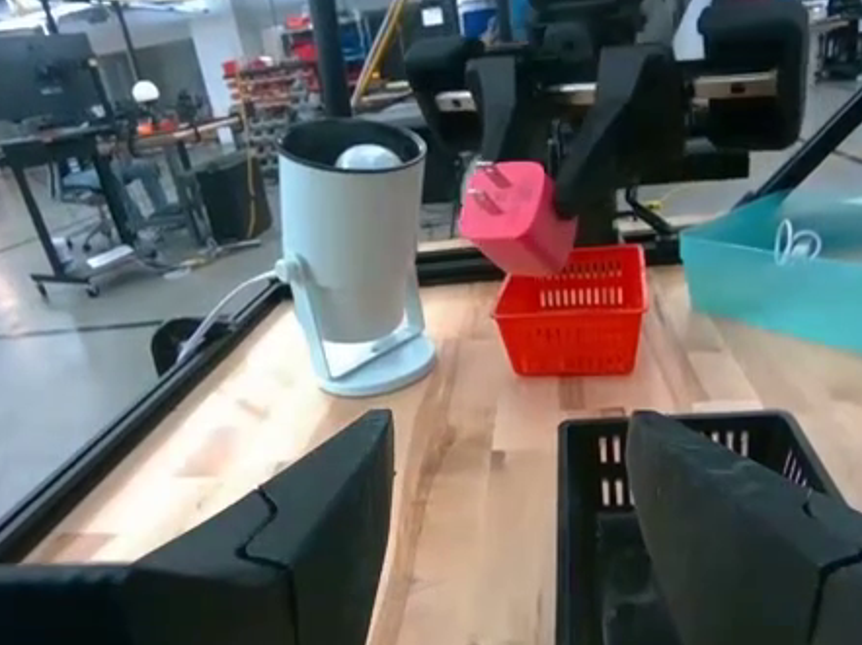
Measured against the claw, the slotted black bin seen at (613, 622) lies right.
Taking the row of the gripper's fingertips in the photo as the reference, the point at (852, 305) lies above it.
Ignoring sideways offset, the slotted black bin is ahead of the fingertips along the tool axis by 4.6 inches.
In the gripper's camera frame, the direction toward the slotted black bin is down.
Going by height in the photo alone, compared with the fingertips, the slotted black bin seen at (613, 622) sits lower.
